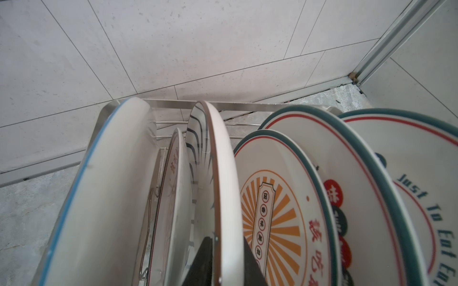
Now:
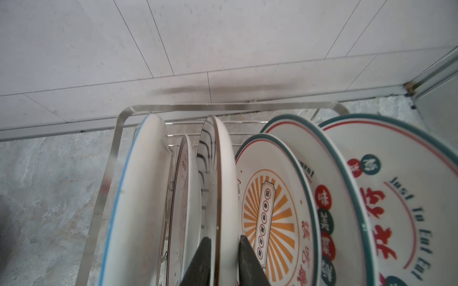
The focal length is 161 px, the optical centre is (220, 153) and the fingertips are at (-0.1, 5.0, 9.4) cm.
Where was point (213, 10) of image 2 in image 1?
[172, 19]
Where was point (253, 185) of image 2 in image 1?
[248, 189]
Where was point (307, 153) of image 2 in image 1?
[312, 148]
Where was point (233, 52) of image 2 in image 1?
[198, 61]
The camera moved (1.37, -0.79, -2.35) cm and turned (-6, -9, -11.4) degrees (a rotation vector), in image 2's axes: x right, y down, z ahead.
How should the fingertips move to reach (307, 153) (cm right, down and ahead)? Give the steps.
In image 1: (312, 148)
Lens distortion: small
With the camera's turn undone = (312, 148) rotated by (6, 9, 11.4) degrees = (350, 153)
Disparity in x = 350 - 307 = 43 px
Pixels from centre = 350 - 220 = 130 px
Depth = (focal length * move right - pixels from centre * move ahead) / disparity = (161 * 1.37 - 130 * (-2.35)) / 43 = (220.57 - (-305.5)) / 43 = 526.07 / 43 = 12.2 cm
Right of the camera = (x - centre x) * depth / focal length = (307 - 220) * 12.2 / 161 = 6.6 cm
Down from the camera = (y - centre y) * depth / focal length = (153 - 153) * 12.2 / 161 = 0.0 cm
From the fingertips = (right, down, depth) - fingertips = (6.6, 0.0, 12.2) - (-0.1, 5.0, 9.4) = (6.7, -5.0, 2.8) cm
Is that point where the fingertips would close? no
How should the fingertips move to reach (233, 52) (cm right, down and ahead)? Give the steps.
In image 1: (198, 61)
Lens distortion: small
With the camera's turn undone = (198, 61) rotated by (6, 9, 11.4) degrees = (244, 37)
Disparity in y = 37 - 52 = -15 px
Pixels from centre = 37 - 153 = -116 px
Depth = (focal length * move down - pixels from centre * move ahead) / disparity = (161 * (-0.79) - (-116) * (-2.35)) / (-15) = (-127.19 - 272.6) / (-15) = -399.79 / (-15) = 26.7 cm
Right of the camera: about 2.2 cm
Down from the camera: about -15.8 cm
From the fingertips = (right, down, depth) - fingertips = (2.2, -15.8, 26.7) - (-0.1, 5.0, 9.4) = (2.3, -20.8, 17.3) cm
Is that point where the fingertips would close? no
